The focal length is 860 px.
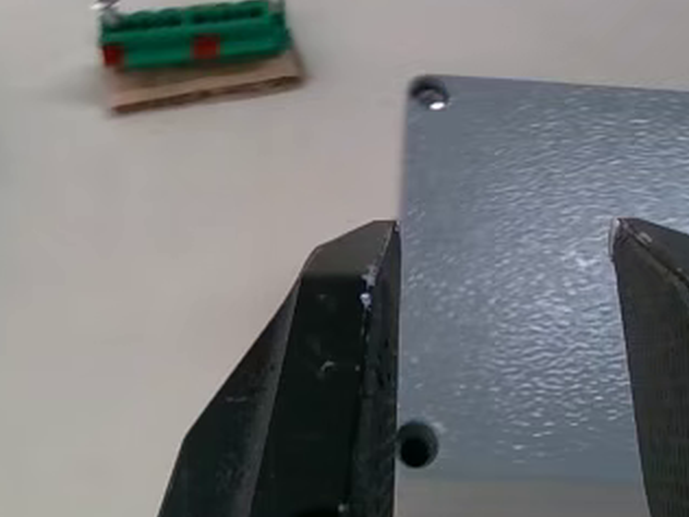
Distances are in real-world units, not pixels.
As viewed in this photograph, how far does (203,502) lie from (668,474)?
0.141 feet

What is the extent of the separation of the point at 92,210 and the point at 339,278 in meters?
0.154

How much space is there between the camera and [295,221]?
0.706 ft

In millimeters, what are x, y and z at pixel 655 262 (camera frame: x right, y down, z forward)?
(31, 0, 84)

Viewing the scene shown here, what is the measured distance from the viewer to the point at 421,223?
0.151 m

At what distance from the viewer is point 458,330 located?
0.475 ft

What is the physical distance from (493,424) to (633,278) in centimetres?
5.4

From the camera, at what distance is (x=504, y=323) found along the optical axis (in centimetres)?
14.7

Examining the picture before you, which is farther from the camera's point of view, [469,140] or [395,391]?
[469,140]

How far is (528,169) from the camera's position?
157 mm

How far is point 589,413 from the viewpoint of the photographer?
0.465ft

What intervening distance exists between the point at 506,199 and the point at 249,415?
9.7 centimetres

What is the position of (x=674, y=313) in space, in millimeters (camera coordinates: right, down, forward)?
(30, 5, 77)

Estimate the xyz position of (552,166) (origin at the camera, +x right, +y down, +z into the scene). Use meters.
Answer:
(0.039, -0.017, 0.157)

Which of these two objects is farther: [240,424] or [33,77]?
[33,77]

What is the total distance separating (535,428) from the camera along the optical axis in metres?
0.140

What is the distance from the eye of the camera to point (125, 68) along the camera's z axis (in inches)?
8.80

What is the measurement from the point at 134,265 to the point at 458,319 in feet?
0.318

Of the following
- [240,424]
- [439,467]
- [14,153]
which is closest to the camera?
[240,424]

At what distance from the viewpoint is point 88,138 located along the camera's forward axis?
0.228 m

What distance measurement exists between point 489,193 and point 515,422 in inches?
1.61

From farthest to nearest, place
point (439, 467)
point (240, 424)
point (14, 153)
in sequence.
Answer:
point (14, 153) → point (439, 467) → point (240, 424)

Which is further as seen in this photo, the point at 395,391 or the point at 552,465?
the point at 552,465
